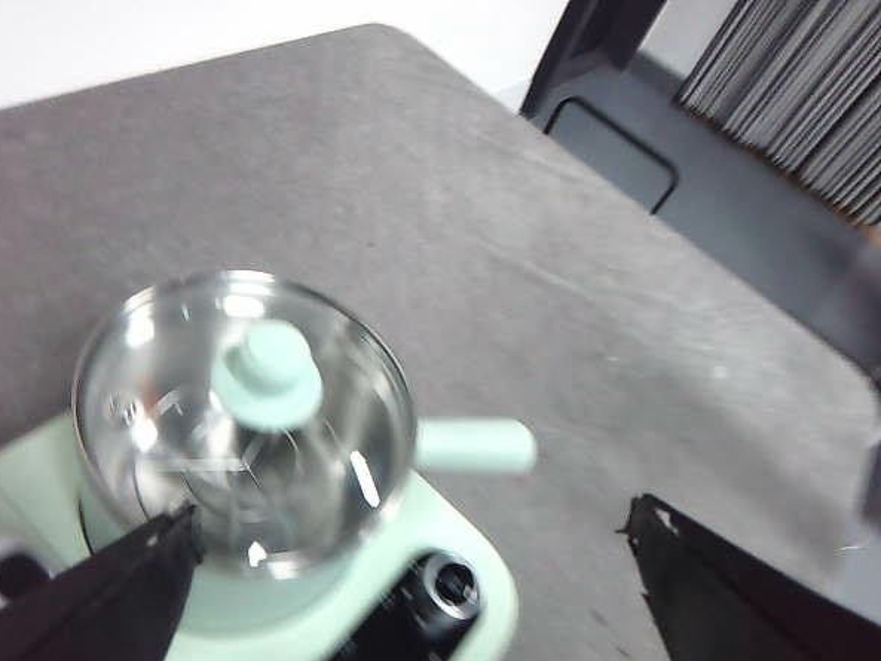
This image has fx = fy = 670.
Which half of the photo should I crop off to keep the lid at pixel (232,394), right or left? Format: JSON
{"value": "right"}

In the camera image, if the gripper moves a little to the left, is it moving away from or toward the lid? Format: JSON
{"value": "toward"}

